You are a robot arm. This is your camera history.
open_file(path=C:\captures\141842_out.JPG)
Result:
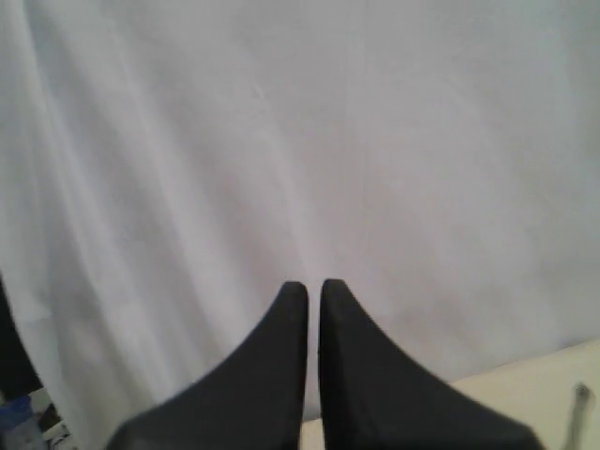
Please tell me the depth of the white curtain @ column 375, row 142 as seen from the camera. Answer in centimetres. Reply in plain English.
66.5 cm or so.
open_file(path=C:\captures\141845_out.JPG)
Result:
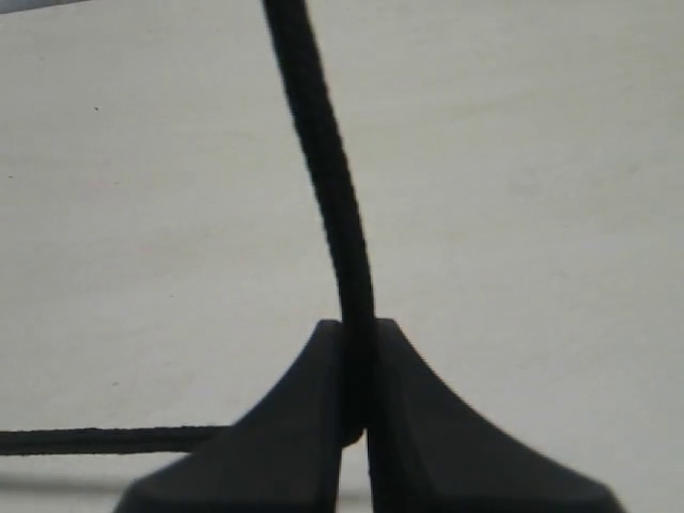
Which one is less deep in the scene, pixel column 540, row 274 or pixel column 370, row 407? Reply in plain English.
Going with pixel column 370, row 407.
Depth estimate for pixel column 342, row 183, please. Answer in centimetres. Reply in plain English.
Looks like 9.1 cm.
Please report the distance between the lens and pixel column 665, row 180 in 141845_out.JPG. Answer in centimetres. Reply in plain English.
Roughly 28.2 cm from the viewpoint.
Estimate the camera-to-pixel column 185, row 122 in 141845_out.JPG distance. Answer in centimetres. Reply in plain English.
Approximately 34.4 cm.
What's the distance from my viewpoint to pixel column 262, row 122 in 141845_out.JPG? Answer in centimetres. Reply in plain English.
Roughly 33.7 cm from the viewpoint.
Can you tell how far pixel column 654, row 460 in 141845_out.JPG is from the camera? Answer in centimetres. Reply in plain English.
Approximately 20.7 cm.
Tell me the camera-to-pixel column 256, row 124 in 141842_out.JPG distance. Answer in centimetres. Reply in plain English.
Approximately 68.7 cm.
